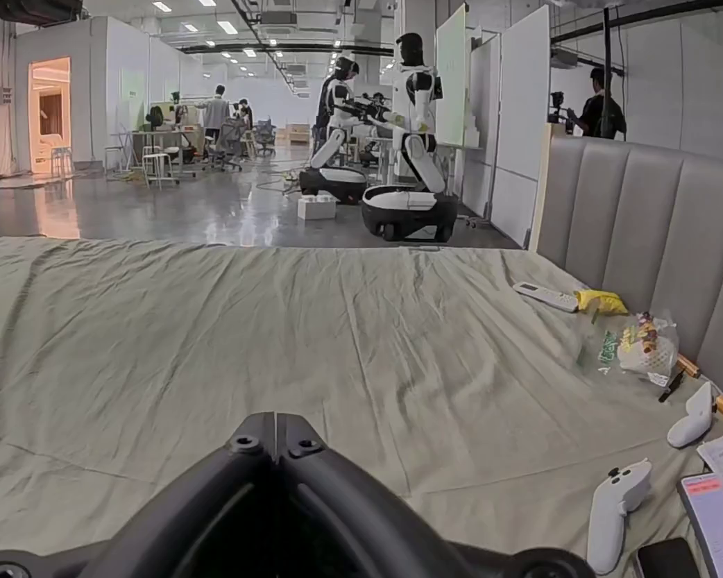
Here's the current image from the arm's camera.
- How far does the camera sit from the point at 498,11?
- 5.60 m
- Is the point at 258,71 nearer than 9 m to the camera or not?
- yes
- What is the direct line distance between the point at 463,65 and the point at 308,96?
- 3.99 m
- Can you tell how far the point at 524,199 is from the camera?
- 2.74 m
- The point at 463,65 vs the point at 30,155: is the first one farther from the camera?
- no
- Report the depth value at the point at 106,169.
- 5.57 m
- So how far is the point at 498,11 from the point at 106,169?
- 7.51 m
